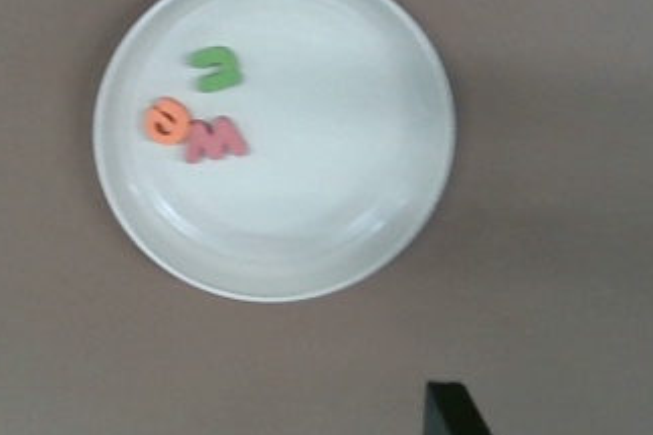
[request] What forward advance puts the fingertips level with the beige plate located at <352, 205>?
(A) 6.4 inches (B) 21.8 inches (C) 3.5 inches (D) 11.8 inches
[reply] (D) 11.8 inches
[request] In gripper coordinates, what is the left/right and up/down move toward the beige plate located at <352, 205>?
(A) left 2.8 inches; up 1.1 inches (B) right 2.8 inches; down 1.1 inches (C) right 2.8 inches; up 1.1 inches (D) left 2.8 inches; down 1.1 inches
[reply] (B) right 2.8 inches; down 1.1 inches
